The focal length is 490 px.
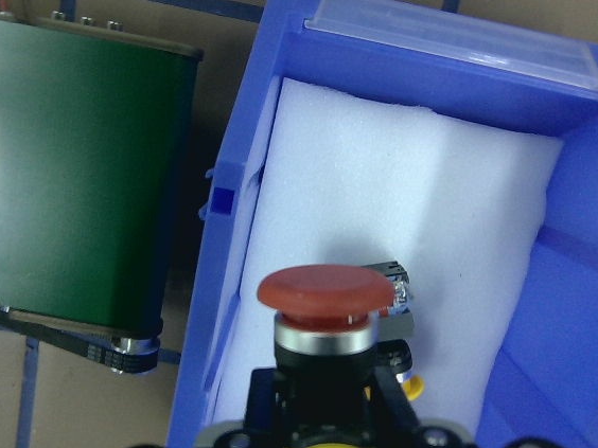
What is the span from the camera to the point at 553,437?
0.257m

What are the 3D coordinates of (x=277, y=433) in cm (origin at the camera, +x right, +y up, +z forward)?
(-0.6, -5.6, 13.0)

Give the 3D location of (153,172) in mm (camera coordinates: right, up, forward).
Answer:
(-76, 27, 256)

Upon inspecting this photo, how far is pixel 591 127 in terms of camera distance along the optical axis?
274mm

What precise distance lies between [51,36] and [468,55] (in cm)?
21.0

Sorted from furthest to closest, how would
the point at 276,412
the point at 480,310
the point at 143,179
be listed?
the point at 480,310 → the point at 143,179 → the point at 276,412

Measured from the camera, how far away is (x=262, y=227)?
0.995 feet

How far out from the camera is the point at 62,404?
357mm

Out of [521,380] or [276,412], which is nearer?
[276,412]

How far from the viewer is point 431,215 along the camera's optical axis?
0.998ft

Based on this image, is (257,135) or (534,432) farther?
(534,432)

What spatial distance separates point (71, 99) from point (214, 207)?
0.380 ft

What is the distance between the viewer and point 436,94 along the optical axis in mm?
279

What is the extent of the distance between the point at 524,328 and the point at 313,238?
0.455ft

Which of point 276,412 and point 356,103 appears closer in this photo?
point 276,412

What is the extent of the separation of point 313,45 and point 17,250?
0.629ft

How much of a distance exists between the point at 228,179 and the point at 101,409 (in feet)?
0.844

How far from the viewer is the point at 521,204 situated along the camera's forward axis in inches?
11.92

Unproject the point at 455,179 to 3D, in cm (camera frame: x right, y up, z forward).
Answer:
(9.4, 2.7, 30.0)

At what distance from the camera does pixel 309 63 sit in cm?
27.0

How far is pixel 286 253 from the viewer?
307 millimetres

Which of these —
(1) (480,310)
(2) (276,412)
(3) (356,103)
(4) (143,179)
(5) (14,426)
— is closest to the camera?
(2) (276,412)

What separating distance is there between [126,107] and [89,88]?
0.021 metres
